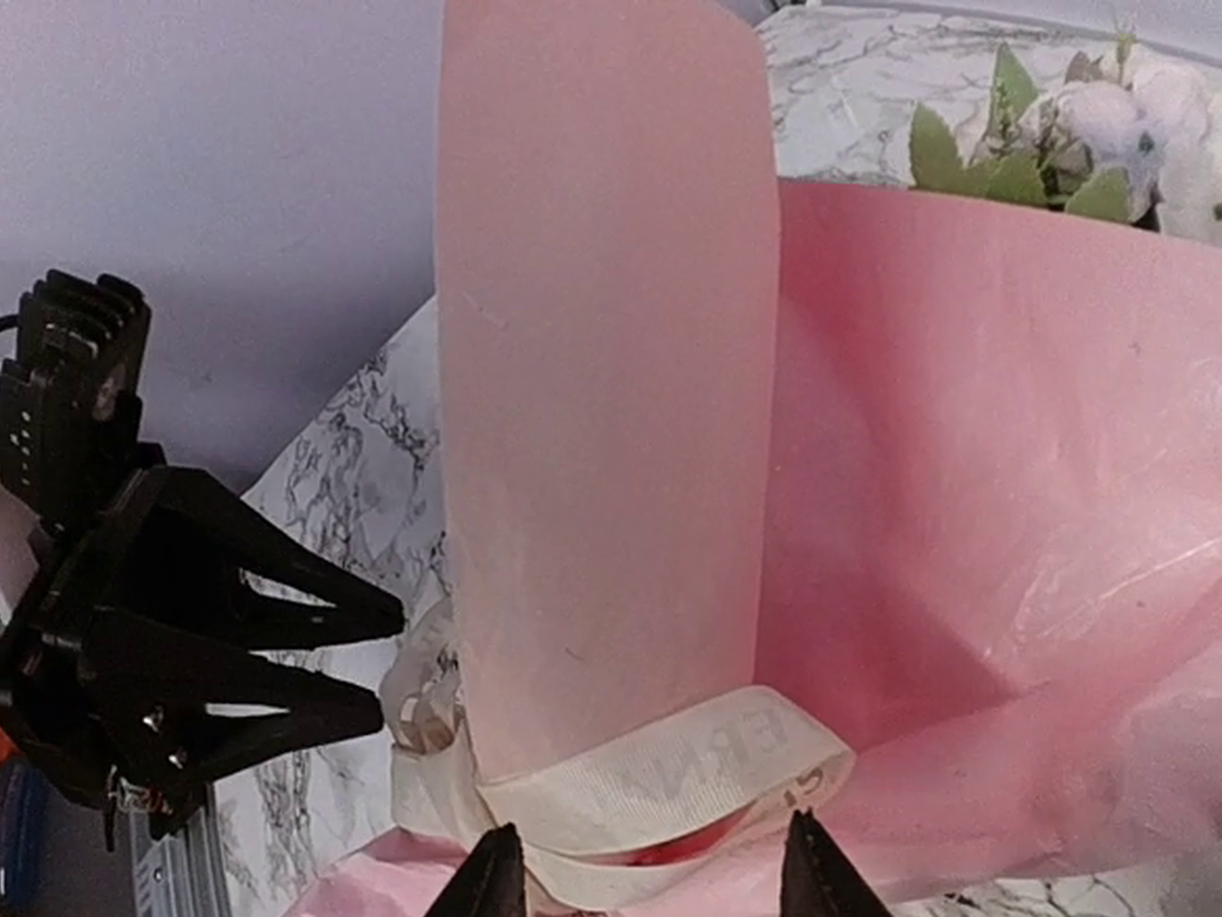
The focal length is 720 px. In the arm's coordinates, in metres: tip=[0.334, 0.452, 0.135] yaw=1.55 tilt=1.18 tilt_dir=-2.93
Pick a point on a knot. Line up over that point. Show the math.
Knot: at (740, 761)
Where the gripper would land: (856, 906)
Gap right in the image ≈ -0.001 m
Gap up in the image ≈ 0.026 m
Image right, in the arm's axes = (cos(yaw), sin(yaw)) = (cos(1.55), sin(1.55)) = (0.021, 1.000)
Image up, in the arm's axes = (-sin(yaw), cos(yaw)) = (-1.000, 0.021)
Move = gap right × image right + gap up × image up = -0.001 × (0.021, 1.000) + 0.026 × (-1.000, 0.021) = (-0.026, 0.000) m
Target = tip + move = (0.334, 0.452) + (-0.026, 0.000) = (0.308, 0.452) m
Distance to move = √((-0.026)² + 0.000²) = 0.026 m
Lined up before the move (within 0.02 m)? 0.026 ≥ 0.02, so no
